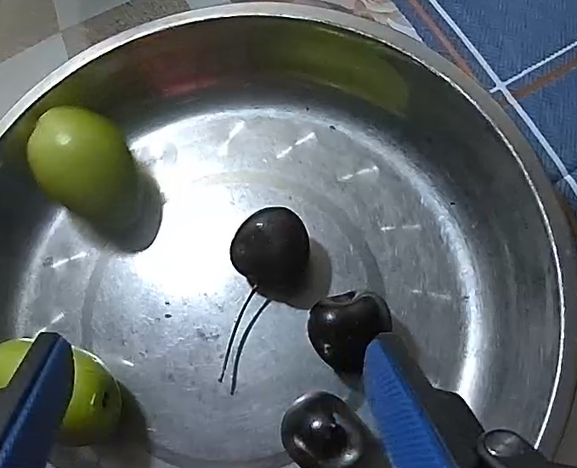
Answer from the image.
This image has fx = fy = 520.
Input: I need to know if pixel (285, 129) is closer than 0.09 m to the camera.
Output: no
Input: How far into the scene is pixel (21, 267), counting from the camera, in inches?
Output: Depth: 7.7 in.
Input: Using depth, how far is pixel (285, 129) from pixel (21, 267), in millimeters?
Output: ~125 mm
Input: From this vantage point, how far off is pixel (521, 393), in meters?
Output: 0.149 m.
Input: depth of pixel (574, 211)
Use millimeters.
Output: About 188 mm from the camera.
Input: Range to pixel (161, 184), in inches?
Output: Depth: 8.2 in.
